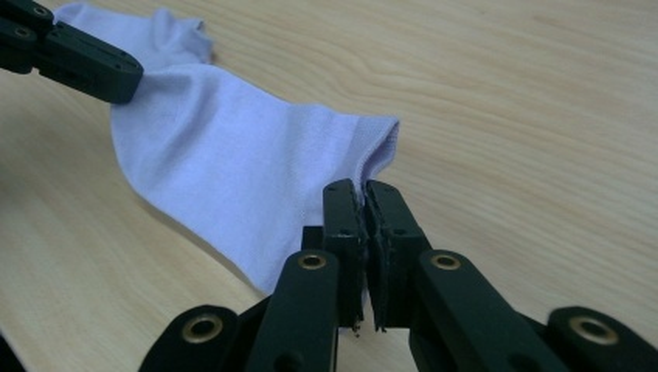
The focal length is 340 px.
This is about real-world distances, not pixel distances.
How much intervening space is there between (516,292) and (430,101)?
12.0cm

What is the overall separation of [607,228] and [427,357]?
14.6cm

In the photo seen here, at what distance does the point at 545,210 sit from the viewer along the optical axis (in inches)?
6.54

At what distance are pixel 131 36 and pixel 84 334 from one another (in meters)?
0.24

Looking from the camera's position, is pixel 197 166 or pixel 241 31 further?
pixel 241 31

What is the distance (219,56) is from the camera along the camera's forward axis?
0.26m

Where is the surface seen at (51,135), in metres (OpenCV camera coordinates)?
(-0.197, -0.036, 0.238)

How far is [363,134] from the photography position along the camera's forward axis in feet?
0.44

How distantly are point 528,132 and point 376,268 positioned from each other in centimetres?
15.9

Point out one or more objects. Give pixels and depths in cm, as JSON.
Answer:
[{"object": "sock", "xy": [233, 163], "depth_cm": 17.6}]

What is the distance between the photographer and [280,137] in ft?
0.56

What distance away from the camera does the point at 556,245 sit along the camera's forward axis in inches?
6.15

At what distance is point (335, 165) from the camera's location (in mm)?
143

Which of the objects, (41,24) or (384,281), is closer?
(384,281)

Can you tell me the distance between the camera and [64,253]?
0.19 m

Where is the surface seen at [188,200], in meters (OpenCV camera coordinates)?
(-0.074, 0.008, 0.179)

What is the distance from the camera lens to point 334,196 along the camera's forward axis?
9.9 cm

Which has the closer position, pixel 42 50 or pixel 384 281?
pixel 384 281
